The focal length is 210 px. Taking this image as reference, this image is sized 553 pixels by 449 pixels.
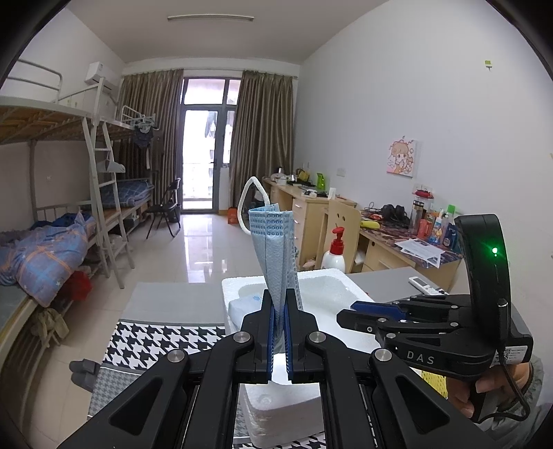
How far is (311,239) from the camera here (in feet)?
6.65

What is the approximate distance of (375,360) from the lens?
0.207ft

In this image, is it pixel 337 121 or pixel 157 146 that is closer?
pixel 337 121

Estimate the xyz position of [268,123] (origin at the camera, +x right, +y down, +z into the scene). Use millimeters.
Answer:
(-172, -2116, 3420)

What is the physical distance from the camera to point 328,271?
1.011 ft

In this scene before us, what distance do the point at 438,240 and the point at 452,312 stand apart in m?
1.24

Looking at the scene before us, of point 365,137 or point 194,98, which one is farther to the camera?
point 194,98

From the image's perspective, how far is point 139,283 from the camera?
47.0 centimetres

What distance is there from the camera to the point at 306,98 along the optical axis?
3.01 meters

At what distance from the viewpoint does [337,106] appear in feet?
7.29

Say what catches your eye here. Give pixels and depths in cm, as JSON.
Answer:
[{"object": "folded blue face mask", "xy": [274, 248], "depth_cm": 10.0}, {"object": "white foam box", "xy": [331, 279], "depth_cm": 29.5}]

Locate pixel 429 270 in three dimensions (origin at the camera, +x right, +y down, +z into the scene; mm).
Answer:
(739, 146, 841)

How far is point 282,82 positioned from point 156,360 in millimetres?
4285

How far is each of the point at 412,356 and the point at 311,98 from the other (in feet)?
11.96

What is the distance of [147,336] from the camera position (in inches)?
12.70

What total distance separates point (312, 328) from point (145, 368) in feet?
1.11

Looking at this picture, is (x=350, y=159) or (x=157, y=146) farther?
(x=157, y=146)

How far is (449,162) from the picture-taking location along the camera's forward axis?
99.9 cm
